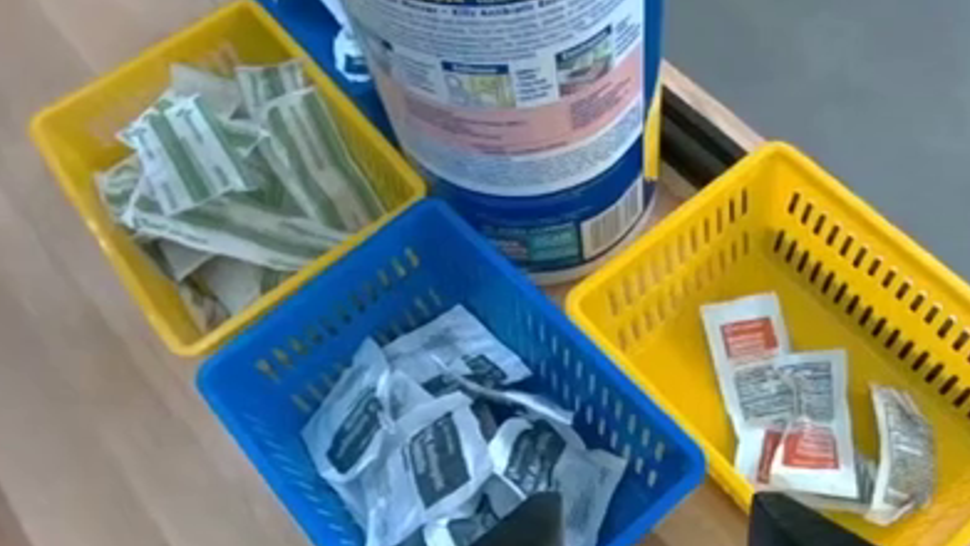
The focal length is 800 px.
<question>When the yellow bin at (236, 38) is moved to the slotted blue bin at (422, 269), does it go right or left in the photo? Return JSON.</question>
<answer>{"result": "right"}</answer>
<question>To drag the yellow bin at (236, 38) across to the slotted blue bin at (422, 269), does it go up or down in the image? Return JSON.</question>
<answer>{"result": "down"}</answer>
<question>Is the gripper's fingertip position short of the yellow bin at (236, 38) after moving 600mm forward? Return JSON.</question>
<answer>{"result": false}</answer>
